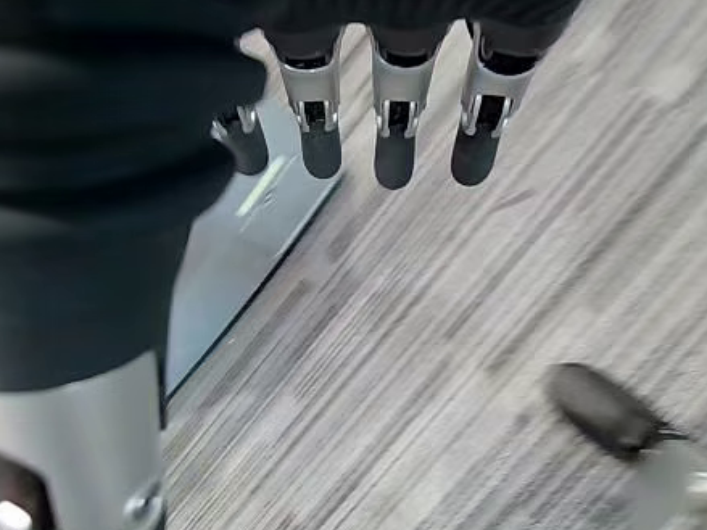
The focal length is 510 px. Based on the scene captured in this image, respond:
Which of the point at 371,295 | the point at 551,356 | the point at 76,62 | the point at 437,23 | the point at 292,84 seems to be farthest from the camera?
the point at 371,295

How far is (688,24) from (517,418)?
20.22 inches

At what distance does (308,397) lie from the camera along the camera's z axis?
727 mm

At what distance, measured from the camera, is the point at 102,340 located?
0.06 meters

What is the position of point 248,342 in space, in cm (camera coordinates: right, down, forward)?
(-15.6, 11.5, 74.6)

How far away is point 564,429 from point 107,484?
0.59 metres

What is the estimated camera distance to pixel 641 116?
623 mm

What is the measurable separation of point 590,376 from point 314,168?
48.8 cm

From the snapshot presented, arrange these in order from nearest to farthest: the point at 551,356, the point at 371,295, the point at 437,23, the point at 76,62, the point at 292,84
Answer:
the point at 76,62
the point at 437,23
the point at 292,84
the point at 551,356
the point at 371,295

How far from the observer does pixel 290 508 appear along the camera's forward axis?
693mm

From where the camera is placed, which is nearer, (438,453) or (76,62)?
(76,62)

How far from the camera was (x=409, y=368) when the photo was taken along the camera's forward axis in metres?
0.67

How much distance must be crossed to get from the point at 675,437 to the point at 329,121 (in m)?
0.53

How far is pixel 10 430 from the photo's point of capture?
60mm

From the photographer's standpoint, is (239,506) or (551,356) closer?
(551,356)

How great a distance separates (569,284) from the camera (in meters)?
0.61

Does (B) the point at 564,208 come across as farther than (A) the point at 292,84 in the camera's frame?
Yes

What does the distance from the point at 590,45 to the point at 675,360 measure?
1.346ft

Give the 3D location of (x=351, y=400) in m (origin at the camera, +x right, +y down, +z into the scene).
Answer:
(-0.003, 0.187, 0.692)

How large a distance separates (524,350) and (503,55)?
1.743 feet

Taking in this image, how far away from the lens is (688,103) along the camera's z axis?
603mm

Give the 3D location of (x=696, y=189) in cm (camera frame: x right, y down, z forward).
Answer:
(38.4, -8.4, 57.7)

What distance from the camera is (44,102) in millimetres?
46
